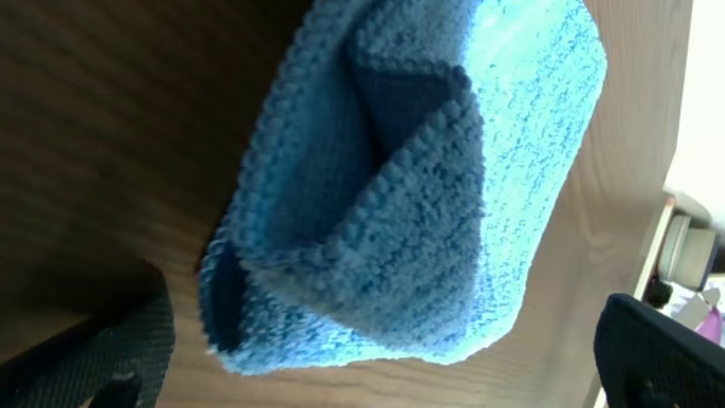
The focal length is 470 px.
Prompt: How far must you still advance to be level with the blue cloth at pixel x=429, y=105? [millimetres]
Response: 5mm

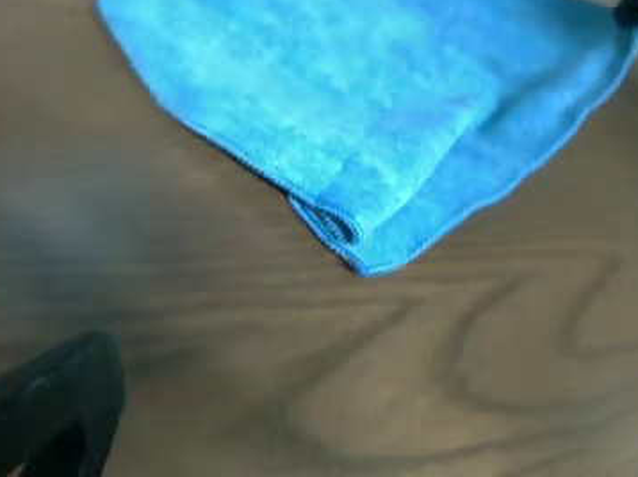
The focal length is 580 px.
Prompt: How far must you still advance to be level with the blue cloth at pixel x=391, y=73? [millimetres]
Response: 303mm

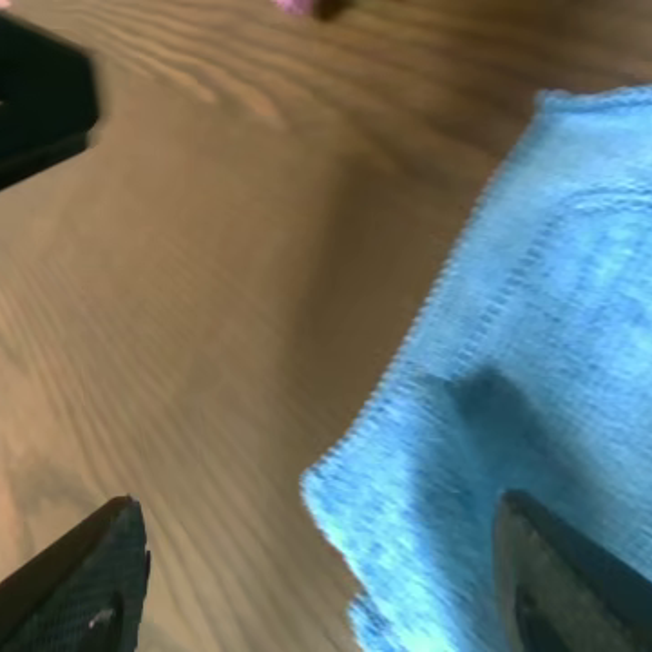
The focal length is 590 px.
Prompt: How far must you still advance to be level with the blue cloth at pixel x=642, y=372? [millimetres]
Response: 38mm

